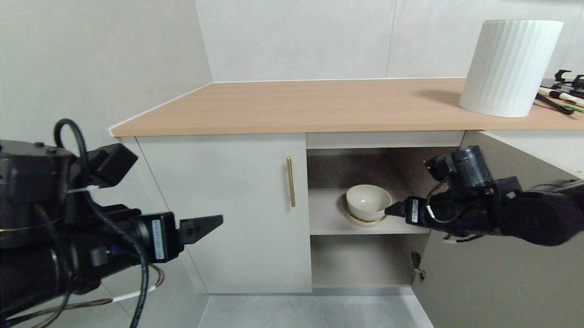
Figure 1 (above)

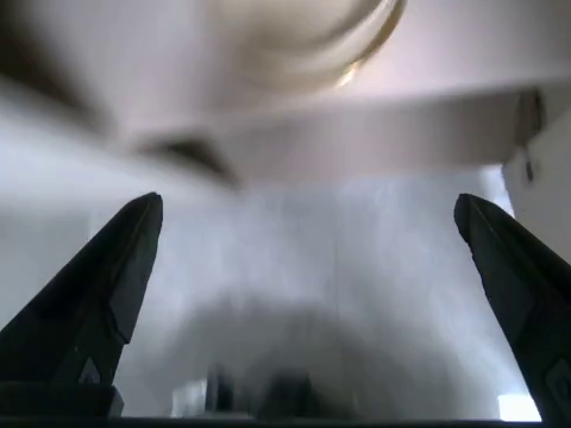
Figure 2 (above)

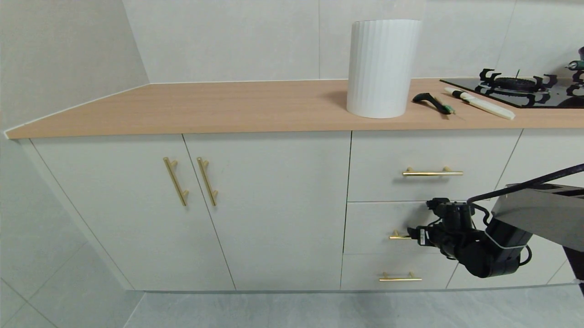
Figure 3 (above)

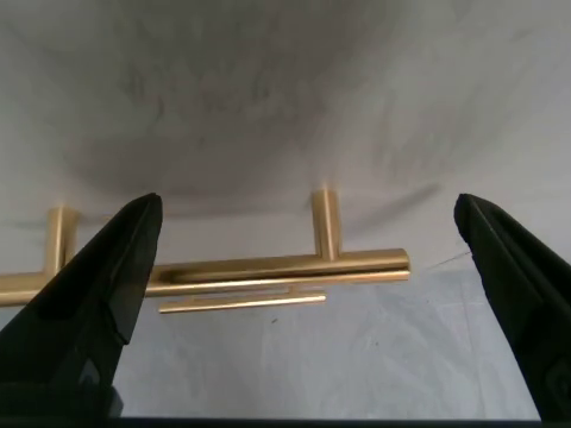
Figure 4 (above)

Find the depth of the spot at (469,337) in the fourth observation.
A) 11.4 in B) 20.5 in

B

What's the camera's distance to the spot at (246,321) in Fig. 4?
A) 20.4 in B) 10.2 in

A

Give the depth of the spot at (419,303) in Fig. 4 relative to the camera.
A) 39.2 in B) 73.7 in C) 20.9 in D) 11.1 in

C

